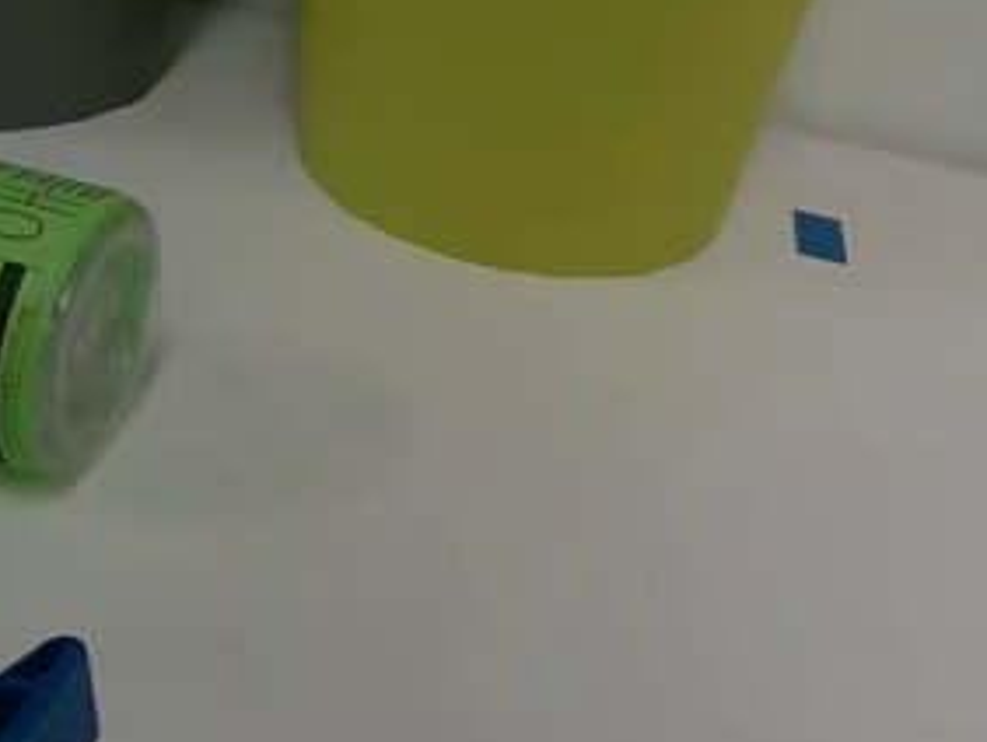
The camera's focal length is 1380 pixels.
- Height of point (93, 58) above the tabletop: 0.9 in
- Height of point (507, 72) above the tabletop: 2.6 in
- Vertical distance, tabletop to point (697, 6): 3.7 in
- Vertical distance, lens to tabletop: 8.3 in
